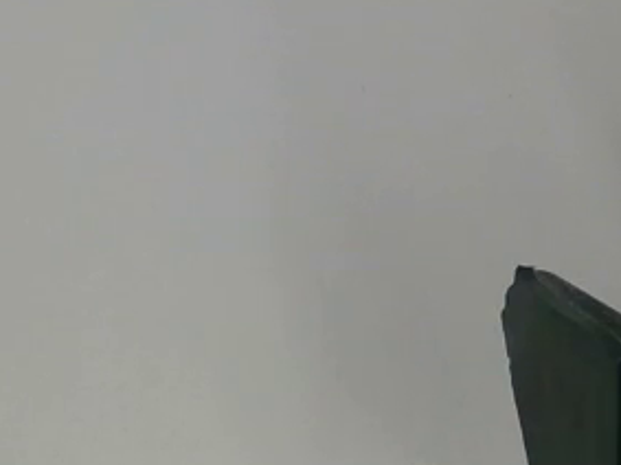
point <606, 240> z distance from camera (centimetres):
30.5
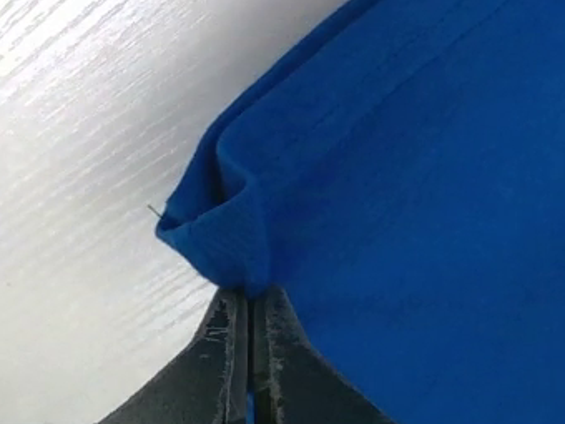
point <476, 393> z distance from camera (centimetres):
19.1
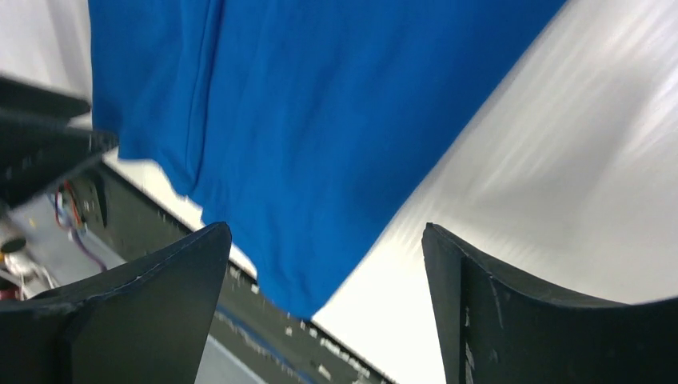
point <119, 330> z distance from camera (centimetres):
7.6
